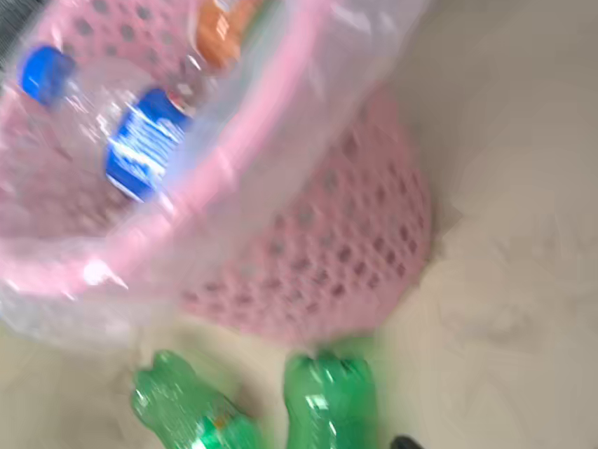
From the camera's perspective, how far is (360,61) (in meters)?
0.184

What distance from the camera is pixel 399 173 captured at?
12.56 inches

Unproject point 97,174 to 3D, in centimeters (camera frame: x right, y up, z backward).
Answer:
(-15.6, 3.6, -34.3)

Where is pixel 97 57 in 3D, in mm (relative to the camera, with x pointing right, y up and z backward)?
(-159, 125, -347)

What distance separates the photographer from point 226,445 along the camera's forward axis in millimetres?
359

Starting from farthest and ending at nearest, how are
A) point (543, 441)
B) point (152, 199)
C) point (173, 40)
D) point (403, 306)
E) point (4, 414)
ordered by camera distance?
point (4, 414)
point (403, 306)
point (173, 40)
point (543, 441)
point (152, 199)

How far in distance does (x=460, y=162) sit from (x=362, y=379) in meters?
0.178

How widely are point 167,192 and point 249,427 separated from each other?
262mm

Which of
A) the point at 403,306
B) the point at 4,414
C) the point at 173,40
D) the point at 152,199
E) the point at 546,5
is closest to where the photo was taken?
the point at 152,199

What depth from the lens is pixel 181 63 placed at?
0.378 meters

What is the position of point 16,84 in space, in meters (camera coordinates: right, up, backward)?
(-0.211, 0.100, -0.313)

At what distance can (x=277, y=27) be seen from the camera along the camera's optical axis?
0.587 ft

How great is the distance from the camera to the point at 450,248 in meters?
0.397

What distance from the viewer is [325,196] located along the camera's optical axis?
0.818 feet

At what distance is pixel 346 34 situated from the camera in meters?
0.178

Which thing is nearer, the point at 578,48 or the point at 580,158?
the point at 580,158

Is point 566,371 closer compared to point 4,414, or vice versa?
point 566,371

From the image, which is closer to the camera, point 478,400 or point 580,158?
point 478,400

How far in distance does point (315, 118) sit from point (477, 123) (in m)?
0.280

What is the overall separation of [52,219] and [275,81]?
20.3cm

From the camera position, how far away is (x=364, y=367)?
0.363 m

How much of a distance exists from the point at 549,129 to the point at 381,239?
0.168 metres

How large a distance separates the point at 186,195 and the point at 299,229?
8.7cm
